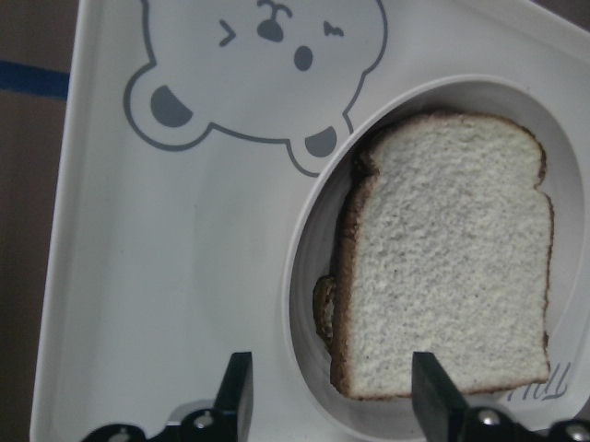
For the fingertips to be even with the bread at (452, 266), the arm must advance 6.4 cm.
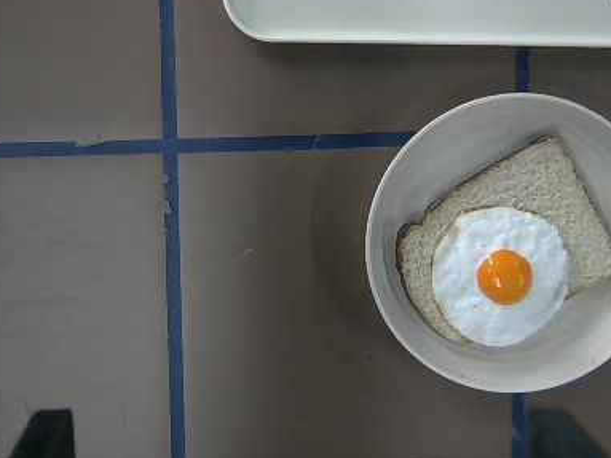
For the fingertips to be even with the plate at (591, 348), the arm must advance 32.5 cm.
